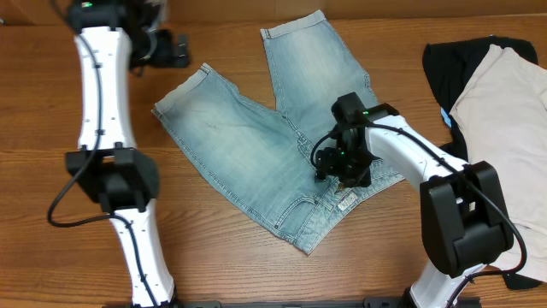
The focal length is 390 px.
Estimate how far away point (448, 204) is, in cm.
46.8
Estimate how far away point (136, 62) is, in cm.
74.0
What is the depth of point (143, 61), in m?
0.73
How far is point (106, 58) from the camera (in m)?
0.54
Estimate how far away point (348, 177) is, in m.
0.80
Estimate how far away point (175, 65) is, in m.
0.75
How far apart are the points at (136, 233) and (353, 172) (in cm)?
42.7
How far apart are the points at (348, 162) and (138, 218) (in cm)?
40.4
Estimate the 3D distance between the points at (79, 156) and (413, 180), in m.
0.46
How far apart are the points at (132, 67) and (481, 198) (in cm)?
66.2
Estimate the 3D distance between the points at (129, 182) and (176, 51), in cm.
30.7
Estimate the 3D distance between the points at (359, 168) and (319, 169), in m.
0.09
